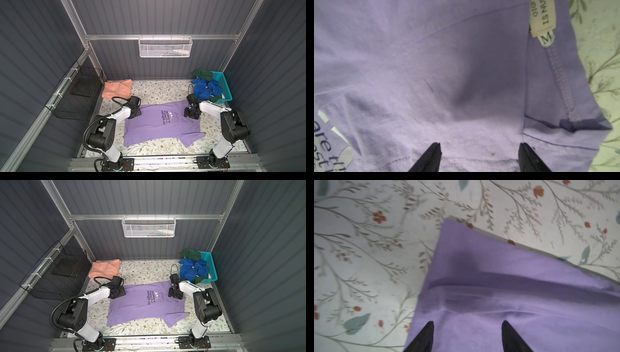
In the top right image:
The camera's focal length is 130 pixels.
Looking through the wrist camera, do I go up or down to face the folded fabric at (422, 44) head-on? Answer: up
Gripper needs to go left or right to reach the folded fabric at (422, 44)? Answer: left
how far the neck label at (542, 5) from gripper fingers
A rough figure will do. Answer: approximately 4 in
